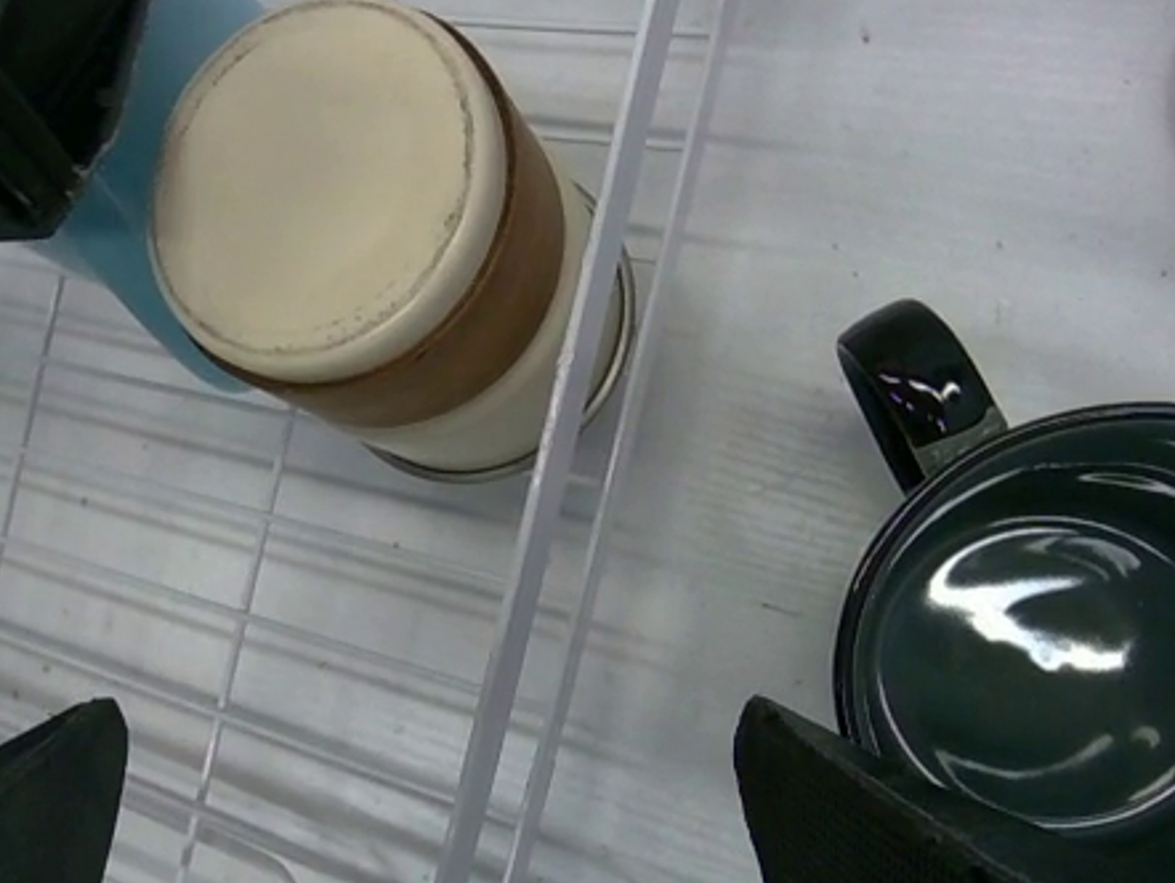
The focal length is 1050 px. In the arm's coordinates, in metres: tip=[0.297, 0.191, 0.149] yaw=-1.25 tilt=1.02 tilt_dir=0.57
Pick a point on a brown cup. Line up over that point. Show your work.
Brown cup: at (360, 200)
Going straight down, the gripper lands at: (495, 693)
Error right in the image ≈ -0.011 m
Error up in the image ≈ 0.077 m
Image right, in the arm's axes = (cos(yaw), sin(yaw)) = (cos(-1.25), sin(-1.25)) = (0.315, -0.949)
Image up, in the arm's axes = (-sin(yaw), cos(yaw)) = (0.949, 0.315)
Move = error right * image right + error up * image up = -0.011 * (0.315, -0.949) + 0.077 * (0.949, 0.315) = (0.070, 0.035) m
New position = tip + move = (0.297, 0.191) + (0.070, 0.035) = (0.367, 0.226) m
Length of the move = sqrt(0.070^2 + 0.035^2) = 0.078 m
Lined up already (within 0.02 m)? 0.078 >= 0.02, so no
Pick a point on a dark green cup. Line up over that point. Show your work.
Dark green cup: at (1051, 623)
Going straight down, the gripper lands at: (495, 693)
Error right in the image ≈ 0.100 m
Error up in the image ≈ 0.014 m
Image right, in the arm's axes = (cos(yaw), sin(yaw)) = (cos(-1.25), sin(-1.25)) = (0.315, -0.949)
Image up, in the arm's axes = (-sin(yaw), cos(yaw)) = (0.949, 0.315)
Move = error right * image right + error up * image up = 0.100 * (0.315, -0.949) + 0.014 * (0.949, 0.315) = (0.045, -0.090) m
New position = tip + move = (0.297, 0.191) + (0.045, -0.090) = (0.342, 0.101) m
Length of the move = sqrt(0.045^2 + (-0.090)^2) = 0.101 m
Lined up already (within 0.02 m)? 0.101 >= 0.02, so no
